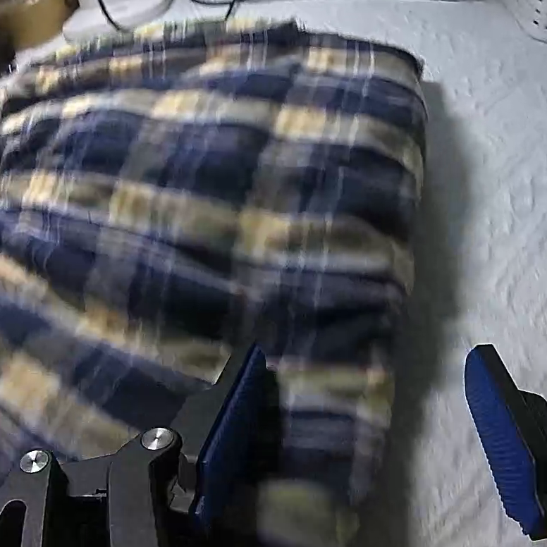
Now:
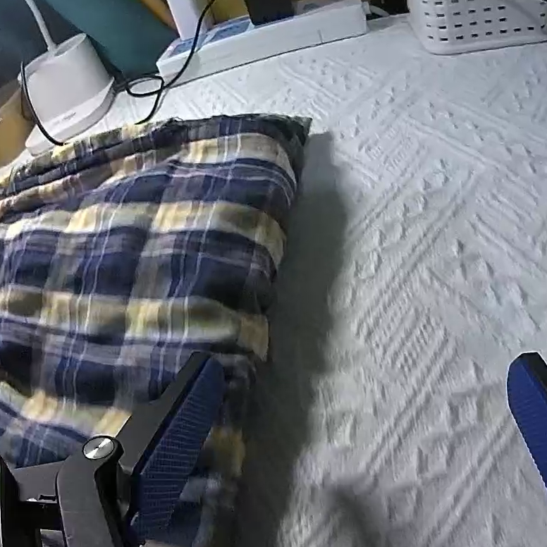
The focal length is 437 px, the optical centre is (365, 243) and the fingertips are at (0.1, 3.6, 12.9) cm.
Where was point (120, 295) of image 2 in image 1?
[229, 202]
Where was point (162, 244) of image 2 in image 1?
[292, 151]
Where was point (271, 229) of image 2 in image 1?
[417, 159]
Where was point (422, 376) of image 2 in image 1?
out of view
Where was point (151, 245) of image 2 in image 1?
[274, 150]
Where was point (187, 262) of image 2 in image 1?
[326, 176]
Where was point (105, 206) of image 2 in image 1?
[211, 96]
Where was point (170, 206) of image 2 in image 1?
[297, 110]
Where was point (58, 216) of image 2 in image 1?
[140, 97]
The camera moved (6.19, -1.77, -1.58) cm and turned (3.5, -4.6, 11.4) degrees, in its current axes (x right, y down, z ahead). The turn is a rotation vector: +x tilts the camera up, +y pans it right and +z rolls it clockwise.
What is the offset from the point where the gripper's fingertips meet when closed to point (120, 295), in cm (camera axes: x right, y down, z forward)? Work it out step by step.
Same point in image 1: (229, 202)
Lens distortion: too large to triangulate
Estimated depth ~ 14.4 cm
Right of the camera ~ -9.2 cm
Down from the camera ~ 2.0 cm
Offset = (right, down, depth) - fingertips = (-9.2, 2.0, 14.4) - (0.1, 3.6, 12.9) = (-9.3, -1.6, 1.5) cm
Between the fingers? no
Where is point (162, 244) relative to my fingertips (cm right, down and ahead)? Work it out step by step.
Same point in image 1: (292, 151)
Lens distortion: too large to triangulate
Estimated depth ~ 15.3 cm
Right of the camera ~ -7.7 cm
Down from the camera ~ 0.1 cm
Offset = (right, down, depth) - fingertips = (-7.7, 0.1, 15.3) - (0.1, 3.6, 12.9) = (-7.8, -3.5, 2.4) cm
Between the fingers? no
